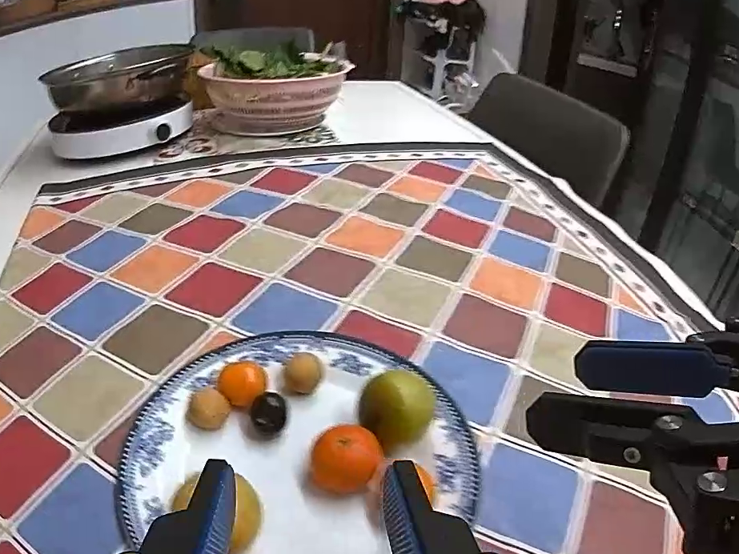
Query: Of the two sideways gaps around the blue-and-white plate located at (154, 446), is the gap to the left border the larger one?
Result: No.
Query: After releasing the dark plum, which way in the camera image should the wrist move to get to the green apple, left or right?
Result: Right.
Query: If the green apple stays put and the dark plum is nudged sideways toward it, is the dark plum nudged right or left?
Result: Right.
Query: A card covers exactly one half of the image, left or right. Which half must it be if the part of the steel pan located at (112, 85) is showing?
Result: Right.
